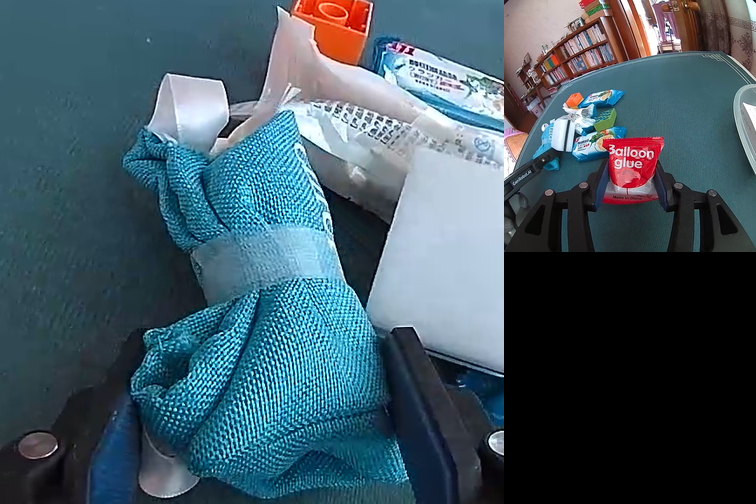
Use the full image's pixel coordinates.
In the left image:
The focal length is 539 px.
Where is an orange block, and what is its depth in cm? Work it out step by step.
Pixel: (332, 20)
Edges: (291, 11), (367, 35)
Size in the image = √((367 − 291)² + (35 − 11)²) = 80 px
Real size ≈ 3.2 cm
Depth = focal length × real size / size in the image = 539 × 3.2 / 80 = 21.6 cm
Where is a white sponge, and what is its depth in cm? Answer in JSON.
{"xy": [464, 268], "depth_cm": 12.6}
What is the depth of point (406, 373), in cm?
9.5
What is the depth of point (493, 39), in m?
0.33
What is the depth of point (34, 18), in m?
0.24
